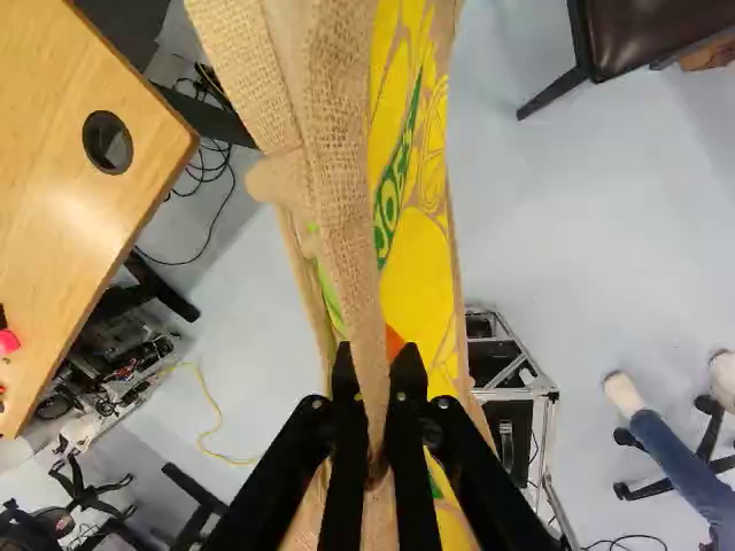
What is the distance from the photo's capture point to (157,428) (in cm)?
167.6

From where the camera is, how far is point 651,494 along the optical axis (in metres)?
1.23

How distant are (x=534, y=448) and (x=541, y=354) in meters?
0.60

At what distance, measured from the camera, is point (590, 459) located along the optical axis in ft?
4.50

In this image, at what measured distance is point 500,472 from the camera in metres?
0.10

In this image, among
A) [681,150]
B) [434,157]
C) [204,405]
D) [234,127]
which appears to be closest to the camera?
[434,157]

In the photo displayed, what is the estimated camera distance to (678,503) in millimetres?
1389

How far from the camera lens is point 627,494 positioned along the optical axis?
1321 mm

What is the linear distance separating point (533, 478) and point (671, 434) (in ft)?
2.54

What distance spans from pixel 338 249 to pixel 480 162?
1.10 m

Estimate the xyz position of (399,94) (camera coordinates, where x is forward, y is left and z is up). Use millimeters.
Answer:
(168, -13, 118)

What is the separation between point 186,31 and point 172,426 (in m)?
1.95

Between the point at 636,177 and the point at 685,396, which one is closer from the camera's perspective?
the point at 636,177

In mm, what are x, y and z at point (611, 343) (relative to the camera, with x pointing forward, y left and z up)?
(1180, -1015, -249)

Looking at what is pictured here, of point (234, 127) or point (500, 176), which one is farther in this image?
point (500, 176)

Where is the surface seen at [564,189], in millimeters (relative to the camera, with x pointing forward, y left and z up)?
(1011, -692, 359)

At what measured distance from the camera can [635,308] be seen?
1122mm

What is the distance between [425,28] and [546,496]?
1067 mm

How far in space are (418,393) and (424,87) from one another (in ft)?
0.69

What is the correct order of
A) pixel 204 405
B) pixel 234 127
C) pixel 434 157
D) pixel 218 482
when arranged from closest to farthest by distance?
pixel 434 157
pixel 234 127
pixel 204 405
pixel 218 482

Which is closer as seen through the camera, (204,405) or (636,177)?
(636,177)

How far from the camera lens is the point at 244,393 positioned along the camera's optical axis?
4.906ft

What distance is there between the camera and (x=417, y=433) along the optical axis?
111 mm
